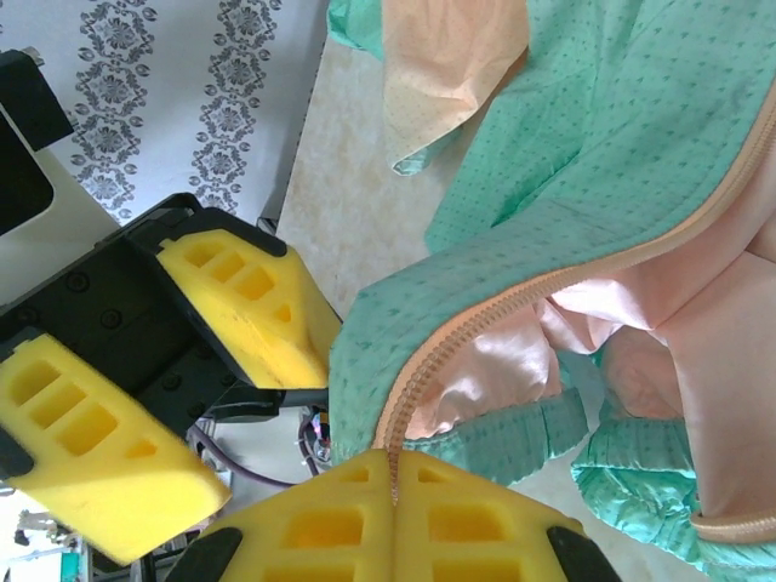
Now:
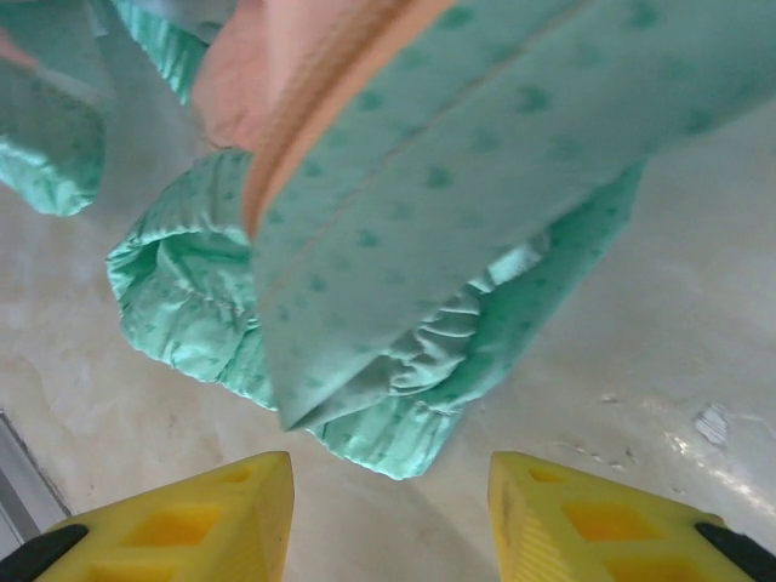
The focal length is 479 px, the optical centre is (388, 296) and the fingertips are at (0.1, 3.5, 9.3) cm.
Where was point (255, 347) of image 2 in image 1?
[672, 525]
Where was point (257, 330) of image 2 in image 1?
[672, 516]
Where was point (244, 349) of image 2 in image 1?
[665, 527]
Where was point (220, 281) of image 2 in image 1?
[646, 490]
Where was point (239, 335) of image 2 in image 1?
[662, 519]
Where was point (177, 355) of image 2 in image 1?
[626, 528]
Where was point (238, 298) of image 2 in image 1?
[658, 499]
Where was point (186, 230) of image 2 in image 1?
[625, 467]
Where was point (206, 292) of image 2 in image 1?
[639, 496]
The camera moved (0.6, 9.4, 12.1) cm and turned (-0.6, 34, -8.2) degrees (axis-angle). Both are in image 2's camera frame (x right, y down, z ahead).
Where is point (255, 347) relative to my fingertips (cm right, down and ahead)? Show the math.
Match in image 1: (672, 525)
Lens distortion: small
Corrected for the turn = (672, 525) rotated by (0.6, -34, 8.2) degrees = (331, 505)
Shift in y = 505 - 347 = 158 px
Pixels from centre = 505 - 296 = 209 px
Depth = (focal length * move down - pixels from centre * move ahead) / shift = (479 * 9.4 - 209 * 12.1) / 158 = (4502.6 - 2528.9) / 158 = 1973.7 / 158 = 12.5 cm
Right of the camera = (x - centre x) * depth / focal length = (255 - 388) * 12.5 / 479 = -3.5 cm
Down from the camera = (y - centre y) * depth / focal length = (347 - 296) * 12.5 / 479 = 1.3 cm
Offset = (right, down, depth) - fingertips = (-3.5, 1.3, 12.5) - (0.1, 3.5, 9.3) = (-3.6, -2.2, 3.2) cm
Would closing now pinch that exact spot? no
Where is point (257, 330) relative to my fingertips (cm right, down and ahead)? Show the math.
Match in image 1: (672, 516)
Lens distortion: small
Corrected for the turn = (672, 516) rotated by (0.6, -34, 8.2) degrees = (332, 497)
Shift in y = 497 - 330 = 167 px
Pixels from centre = 497 - 296 = 201 px
Depth = (focal length * move down - pixels from centre * move ahead) / shift = (479 * 9.4 - 201 * 12.1) / 167 = (4502.6 - 2432.1) / 167 = 2070.5 / 167 = 12.4 cm
Right of the camera = (x - centre x) * depth / focal length = (257 - 388) * 12.4 / 479 = -3.4 cm
Down from the camera = (y - centre y) * depth / focal length = (330 - 296) * 12.4 / 479 = 0.9 cm
Offset = (right, down, depth) - fingertips = (-3.4, 0.9, 12.4) - (0.1, 3.5, 9.3) = (-3.5, -2.6, 3.1) cm
Would closing now pinch that exact spot? no
